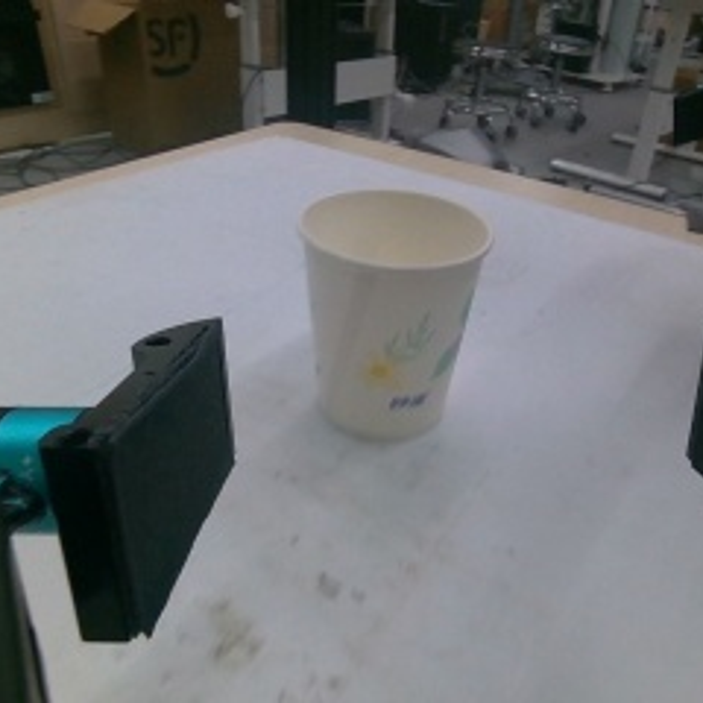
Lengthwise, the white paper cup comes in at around 0.10 meters.
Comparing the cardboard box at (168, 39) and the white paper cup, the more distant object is the cardboard box.
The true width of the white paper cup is 0.06 meters.
